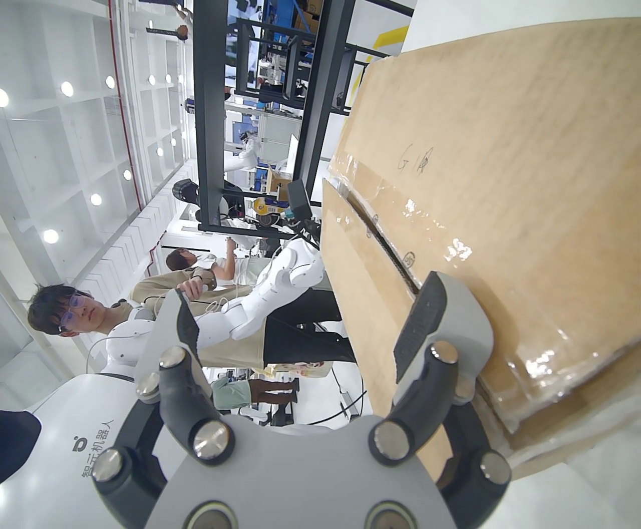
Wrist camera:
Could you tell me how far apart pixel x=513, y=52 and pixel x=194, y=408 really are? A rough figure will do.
Approx. 17 cm
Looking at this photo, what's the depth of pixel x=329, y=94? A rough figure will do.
Approx. 65 cm
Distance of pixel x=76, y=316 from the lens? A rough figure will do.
Approx. 88 cm
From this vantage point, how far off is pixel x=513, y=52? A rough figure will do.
Approx. 9 cm
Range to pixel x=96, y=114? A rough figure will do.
Approx. 434 cm
